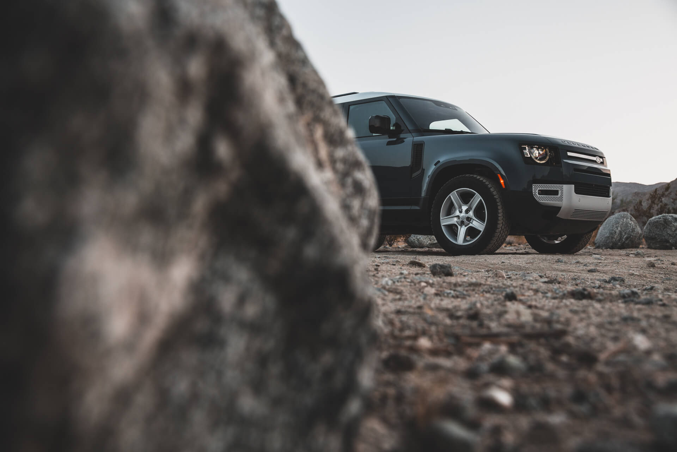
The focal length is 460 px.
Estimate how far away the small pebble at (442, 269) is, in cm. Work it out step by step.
Opposite edges: (429, 270), (452, 270)
Real size: about 16.2 cm
Size in the image = 452 - 429 = 23 px
Distance = focal length * real size / size in the image = 460 * 16.2 / 23 = 324.0 cm
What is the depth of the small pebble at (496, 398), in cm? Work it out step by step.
Opposite edges: (481, 392), (513, 404)
Real size: about 8.2 cm
Size in the image = sqrt((513 - 481)^2 + (404 - 392)^2) = 34 px
Distance = focal length * real size / size in the image = 460 * 8.2 / 34 = 110.9 cm
